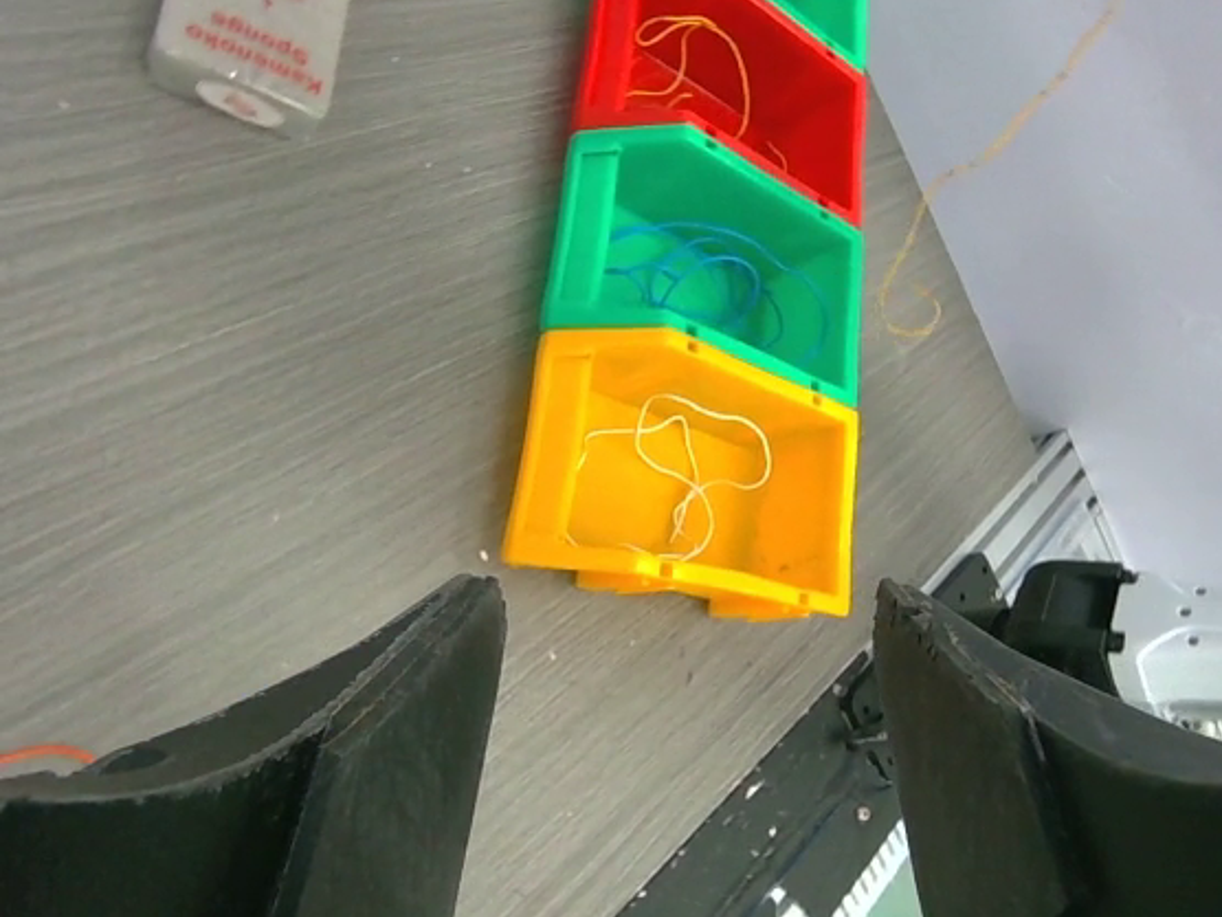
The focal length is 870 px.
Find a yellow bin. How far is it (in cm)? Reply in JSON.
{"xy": [739, 524], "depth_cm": 52.4}
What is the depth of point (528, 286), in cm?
46.9
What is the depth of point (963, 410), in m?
0.719
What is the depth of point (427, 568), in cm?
40.4
